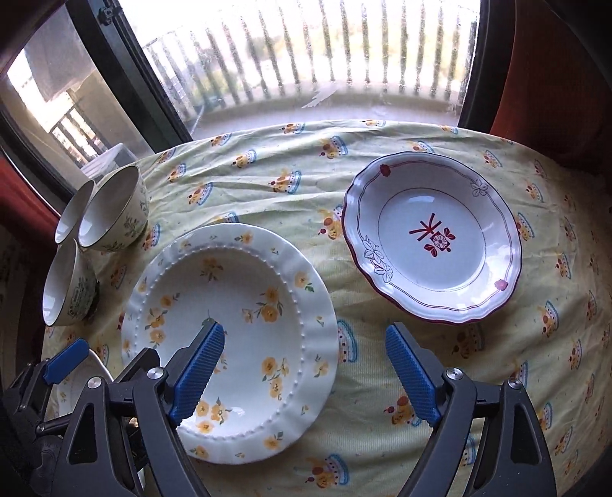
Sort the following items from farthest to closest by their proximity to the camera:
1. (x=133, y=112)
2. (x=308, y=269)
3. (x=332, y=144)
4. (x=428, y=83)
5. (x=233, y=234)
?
1. (x=428, y=83)
2. (x=133, y=112)
3. (x=332, y=144)
4. (x=233, y=234)
5. (x=308, y=269)

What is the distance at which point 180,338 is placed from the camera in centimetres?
19.4

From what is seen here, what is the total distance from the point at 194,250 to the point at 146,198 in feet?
0.41

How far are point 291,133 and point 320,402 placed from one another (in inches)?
12.55

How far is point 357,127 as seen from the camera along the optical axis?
278 millimetres

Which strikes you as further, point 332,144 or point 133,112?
point 133,112

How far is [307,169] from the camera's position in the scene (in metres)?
0.26

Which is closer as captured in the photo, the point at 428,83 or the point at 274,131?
the point at 274,131

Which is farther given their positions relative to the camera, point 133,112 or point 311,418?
point 133,112

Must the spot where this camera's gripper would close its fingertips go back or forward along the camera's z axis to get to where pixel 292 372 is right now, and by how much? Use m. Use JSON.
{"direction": "forward", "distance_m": 0.024}

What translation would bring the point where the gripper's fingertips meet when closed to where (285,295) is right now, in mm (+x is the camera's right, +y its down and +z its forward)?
(-16, -11, 47)

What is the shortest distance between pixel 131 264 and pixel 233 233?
0.585 feet

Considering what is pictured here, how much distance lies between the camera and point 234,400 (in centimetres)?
16.3

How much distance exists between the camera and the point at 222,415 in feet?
0.50

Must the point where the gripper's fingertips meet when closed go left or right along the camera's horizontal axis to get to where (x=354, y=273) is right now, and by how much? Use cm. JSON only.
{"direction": "right", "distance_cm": 4.2}

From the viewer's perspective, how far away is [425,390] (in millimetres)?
68

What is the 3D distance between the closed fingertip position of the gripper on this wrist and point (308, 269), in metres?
0.06

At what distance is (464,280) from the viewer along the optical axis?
17.5 centimetres

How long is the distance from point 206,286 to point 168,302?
4.5 cm

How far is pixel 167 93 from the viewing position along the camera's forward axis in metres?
0.40

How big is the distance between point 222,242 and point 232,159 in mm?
159

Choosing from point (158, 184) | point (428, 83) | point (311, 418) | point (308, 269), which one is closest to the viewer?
point (311, 418)

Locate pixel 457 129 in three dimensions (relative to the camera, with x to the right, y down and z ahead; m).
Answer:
(0.233, -0.202, 0.259)

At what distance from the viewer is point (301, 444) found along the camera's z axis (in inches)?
5.85

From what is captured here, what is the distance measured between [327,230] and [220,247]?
10.1 centimetres

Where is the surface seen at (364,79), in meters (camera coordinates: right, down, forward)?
(0.463, -1.409, 1.371)

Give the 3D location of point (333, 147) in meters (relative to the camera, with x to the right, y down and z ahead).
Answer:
(0.037, -0.146, 0.272)
